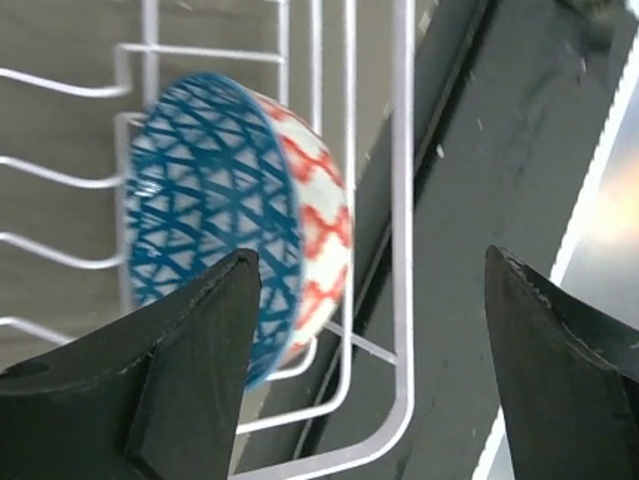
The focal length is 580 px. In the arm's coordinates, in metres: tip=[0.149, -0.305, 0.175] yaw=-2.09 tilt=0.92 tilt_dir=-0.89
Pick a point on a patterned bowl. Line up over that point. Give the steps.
Patterned bowl: pixel (190, 176)
Going straight down, the gripper lands at: (322, 246)
Gap right in the picture ≈ -0.029 m
Gap up in the picture ≈ 0.020 m
Picture right, in the arm's axes = (cos(yaw), sin(yaw)) = (cos(-2.09), sin(-2.09)) = (-0.496, -0.868)
Picture up, in the arm's axes = (-sin(yaw), cos(yaw)) = (0.868, -0.496)
Move = gap right × picture right + gap up × picture up = -0.029 × (-0.496, -0.868) + 0.020 × (0.868, -0.496) = (0.032, 0.015) m
New position = tip + move = (0.149, -0.305) + (0.032, 0.015) = (0.181, -0.290) m
Length of the move = √(0.032² + 0.015²) = 0.035 m
Lined up before moving (within 0.02 m)? 0.035 ≥ 0.02, so no
